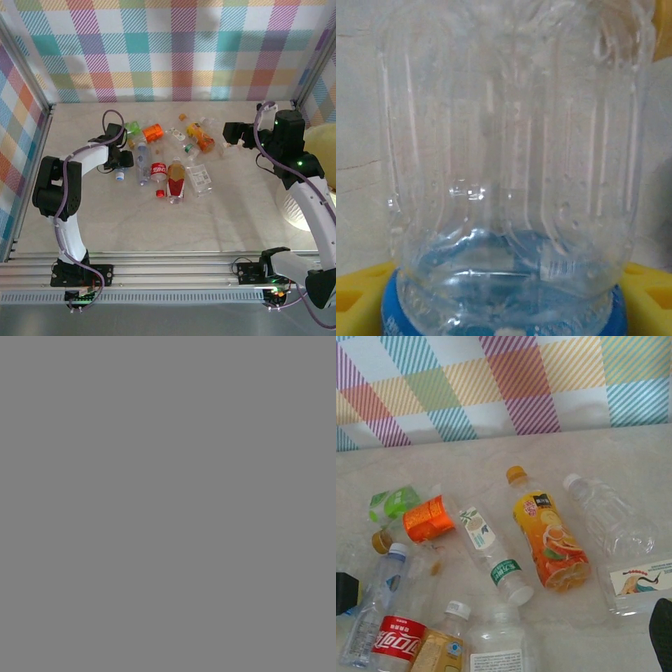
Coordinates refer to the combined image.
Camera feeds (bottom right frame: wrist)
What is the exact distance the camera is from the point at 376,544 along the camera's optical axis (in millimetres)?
527

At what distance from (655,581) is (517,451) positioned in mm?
345

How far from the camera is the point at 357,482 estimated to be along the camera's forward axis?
2.359 feet

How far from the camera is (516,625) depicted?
0.37 metres

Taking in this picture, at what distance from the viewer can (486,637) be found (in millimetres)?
385

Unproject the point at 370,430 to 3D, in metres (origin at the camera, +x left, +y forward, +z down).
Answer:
(0.314, 0.736, -0.174)

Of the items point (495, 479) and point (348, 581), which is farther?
point (495, 479)

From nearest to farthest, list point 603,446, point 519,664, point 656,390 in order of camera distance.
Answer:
1. point 519,664
2. point 656,390
3. point 603,446

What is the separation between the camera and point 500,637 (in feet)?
1.23

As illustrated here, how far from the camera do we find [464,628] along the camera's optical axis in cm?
41.8

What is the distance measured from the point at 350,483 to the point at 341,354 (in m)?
0.28

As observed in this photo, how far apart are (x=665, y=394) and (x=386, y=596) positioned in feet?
1.70

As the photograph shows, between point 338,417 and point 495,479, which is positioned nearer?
point 495,479

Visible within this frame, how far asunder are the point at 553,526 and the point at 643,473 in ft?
0.57

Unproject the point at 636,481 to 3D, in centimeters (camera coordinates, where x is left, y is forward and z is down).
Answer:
(-19.3, 47.9, -3.3)

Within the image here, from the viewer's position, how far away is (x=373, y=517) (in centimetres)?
55.6

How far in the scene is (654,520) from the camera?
1.430 feet

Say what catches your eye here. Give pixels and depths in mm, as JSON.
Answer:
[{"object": "cola bottle", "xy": [396, 646], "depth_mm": 390}, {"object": "juice bottle", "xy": [550, 539], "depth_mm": 400}]
